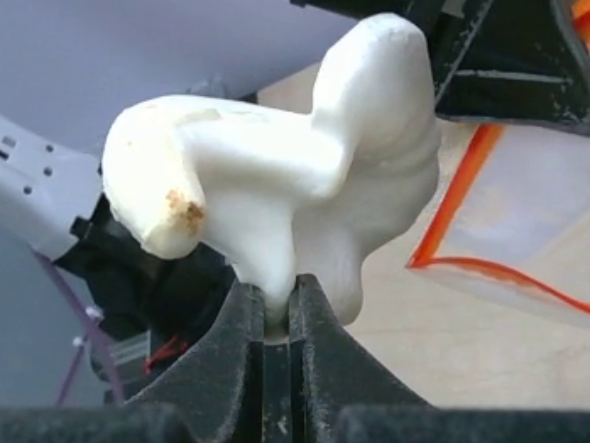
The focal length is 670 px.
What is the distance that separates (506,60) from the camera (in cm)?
25.2

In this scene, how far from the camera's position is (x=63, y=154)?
0.44 m

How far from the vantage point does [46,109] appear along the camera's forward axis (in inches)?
29.41

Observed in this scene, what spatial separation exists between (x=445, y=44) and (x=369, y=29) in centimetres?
10.0

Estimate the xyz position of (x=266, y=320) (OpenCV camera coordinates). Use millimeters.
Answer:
(-5, 17, 115)

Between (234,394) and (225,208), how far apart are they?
6.6 cm

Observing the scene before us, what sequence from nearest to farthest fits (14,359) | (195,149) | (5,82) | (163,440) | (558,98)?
(163,440), (195,149), (558,98), (14,359), (5,82)

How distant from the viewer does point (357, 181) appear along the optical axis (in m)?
0.15

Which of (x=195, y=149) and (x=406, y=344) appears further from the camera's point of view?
(x=406, y=344)

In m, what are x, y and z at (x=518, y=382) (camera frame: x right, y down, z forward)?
(0.136, 0.099, 0.408)

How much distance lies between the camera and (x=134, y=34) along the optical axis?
2.265 feet

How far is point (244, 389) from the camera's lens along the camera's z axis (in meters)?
0.08

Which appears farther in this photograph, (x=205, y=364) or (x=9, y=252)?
(x=9, y=252)

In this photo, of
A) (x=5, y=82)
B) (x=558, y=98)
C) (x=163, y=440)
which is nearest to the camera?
(x=163, y=440)

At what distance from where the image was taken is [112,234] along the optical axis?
436mm

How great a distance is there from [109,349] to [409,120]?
441 millimetres

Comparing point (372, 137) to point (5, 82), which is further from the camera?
point (5, 82)

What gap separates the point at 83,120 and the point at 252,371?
0.73 m

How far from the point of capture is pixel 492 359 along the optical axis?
42.4 centimetres

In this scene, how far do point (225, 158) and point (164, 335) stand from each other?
0.40 m

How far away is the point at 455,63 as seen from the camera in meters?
0.24

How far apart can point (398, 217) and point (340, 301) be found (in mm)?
25

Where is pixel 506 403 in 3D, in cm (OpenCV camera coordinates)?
(12.8, 11.0, 40.5)
